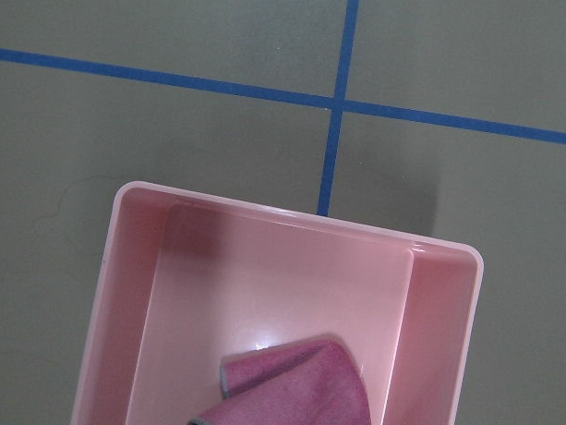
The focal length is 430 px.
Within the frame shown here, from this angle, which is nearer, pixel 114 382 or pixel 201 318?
pixel 114 382

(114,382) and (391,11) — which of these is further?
(391,11)

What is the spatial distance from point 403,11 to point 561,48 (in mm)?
148

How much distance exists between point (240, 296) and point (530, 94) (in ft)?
1.04

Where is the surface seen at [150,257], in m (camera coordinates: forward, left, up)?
(0.358, 0.110, -0.037)

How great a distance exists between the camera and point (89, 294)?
0.38m

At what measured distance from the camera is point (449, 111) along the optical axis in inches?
15.04

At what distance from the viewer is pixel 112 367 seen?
31.9 centimetres

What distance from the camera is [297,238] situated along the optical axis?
378mm

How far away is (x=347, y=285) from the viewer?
1.245 ft

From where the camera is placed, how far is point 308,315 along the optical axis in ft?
1.25

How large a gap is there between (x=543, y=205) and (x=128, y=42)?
1.309 feet

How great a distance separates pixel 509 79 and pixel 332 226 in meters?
0.23

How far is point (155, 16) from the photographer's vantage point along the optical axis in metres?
0.38

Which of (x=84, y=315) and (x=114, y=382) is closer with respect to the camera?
(x=114, y=382)

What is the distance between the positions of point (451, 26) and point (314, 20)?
123 millimetres

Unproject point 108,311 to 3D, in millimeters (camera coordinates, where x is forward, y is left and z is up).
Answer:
(291, 119, -68)

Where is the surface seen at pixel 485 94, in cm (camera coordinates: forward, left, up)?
(38.3, -18.2, 10.6)

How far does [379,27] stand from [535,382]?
35.1 cm

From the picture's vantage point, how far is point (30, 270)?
0.38 meters

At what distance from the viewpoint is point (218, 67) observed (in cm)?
37.7
